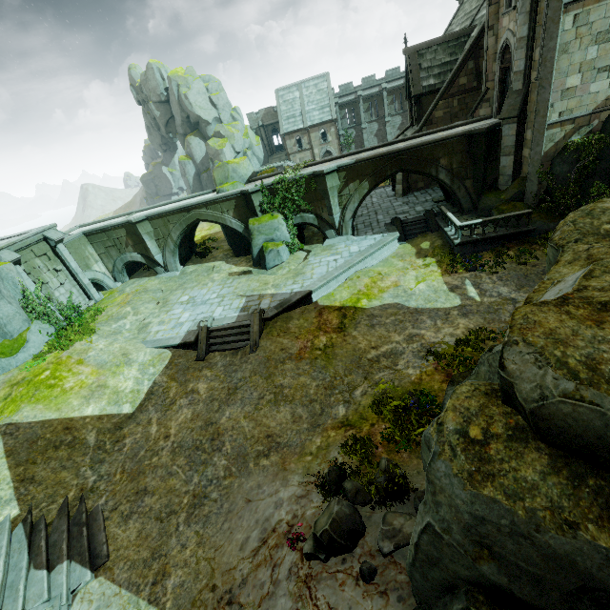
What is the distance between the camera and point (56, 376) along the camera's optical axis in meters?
14.5

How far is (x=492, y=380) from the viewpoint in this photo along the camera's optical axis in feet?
27.6

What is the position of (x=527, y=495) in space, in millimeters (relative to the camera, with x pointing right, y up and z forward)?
(1831, -1565, 2510)

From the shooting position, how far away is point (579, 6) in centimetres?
1291

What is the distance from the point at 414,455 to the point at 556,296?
21.6ft

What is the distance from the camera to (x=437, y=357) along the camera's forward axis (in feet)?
39.1

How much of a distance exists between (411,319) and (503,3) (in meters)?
18.4

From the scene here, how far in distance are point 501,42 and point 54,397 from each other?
97.6 ft

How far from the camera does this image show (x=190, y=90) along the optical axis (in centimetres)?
4594

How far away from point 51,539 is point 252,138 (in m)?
53.6

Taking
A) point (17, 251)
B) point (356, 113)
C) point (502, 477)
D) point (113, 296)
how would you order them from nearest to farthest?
point (502, 477) < point (17, 251) < point (113, 296) < point (356, 113)

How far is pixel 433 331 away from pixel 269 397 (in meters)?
7.79

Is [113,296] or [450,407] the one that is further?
[113,296]

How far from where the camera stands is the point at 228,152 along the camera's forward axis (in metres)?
46.9

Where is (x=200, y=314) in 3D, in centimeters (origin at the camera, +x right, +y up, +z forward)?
(-619, -54, 1809)

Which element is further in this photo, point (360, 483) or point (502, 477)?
point (360, 483)

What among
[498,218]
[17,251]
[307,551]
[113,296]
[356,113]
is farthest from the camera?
[356,113]

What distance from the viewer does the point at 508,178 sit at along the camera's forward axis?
60.2 feet

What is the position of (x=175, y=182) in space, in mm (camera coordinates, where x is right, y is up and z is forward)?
(-28820, 27331, 68062)

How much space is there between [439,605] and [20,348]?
68.3 ft

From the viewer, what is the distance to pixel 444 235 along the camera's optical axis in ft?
64.9

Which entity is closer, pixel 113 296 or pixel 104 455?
pixel 104 455

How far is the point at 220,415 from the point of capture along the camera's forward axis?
12297 millimetres
